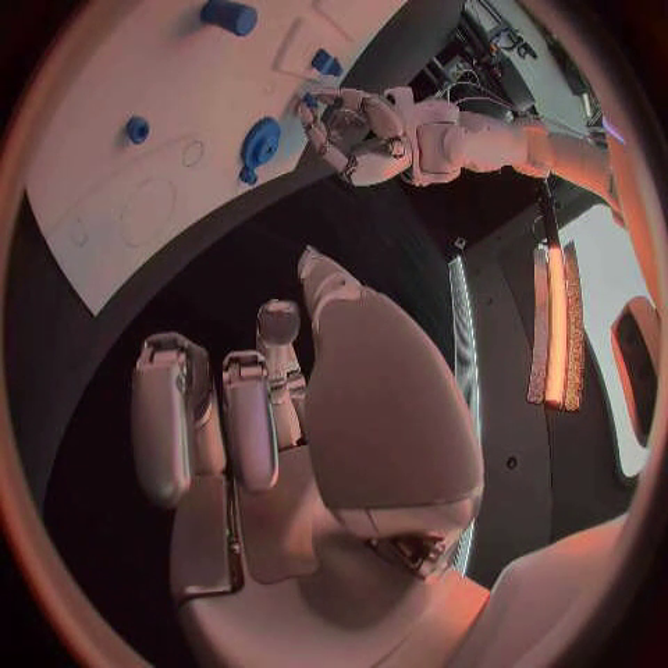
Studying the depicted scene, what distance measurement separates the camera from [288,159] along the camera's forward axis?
29.1cm

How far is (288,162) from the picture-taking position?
29.9 centimetres

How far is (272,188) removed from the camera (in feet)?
1.061

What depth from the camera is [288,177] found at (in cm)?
35.4

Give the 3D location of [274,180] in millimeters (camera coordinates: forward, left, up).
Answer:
(319, 110, 245)

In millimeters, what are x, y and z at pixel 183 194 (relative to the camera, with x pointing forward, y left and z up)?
(141, 156, 118)

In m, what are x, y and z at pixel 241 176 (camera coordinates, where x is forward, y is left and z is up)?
(0.208, 0.123, 0.174)

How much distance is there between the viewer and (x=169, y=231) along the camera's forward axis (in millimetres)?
156

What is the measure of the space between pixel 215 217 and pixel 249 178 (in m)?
0.070

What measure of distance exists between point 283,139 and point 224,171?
11.0 centimetres

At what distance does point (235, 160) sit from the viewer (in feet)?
0.588

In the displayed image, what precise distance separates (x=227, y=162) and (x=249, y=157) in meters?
0.029

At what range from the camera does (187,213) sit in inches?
6.59

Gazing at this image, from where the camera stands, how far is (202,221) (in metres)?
0.208

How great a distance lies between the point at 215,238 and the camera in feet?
0.838

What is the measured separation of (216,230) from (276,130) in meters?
0.153
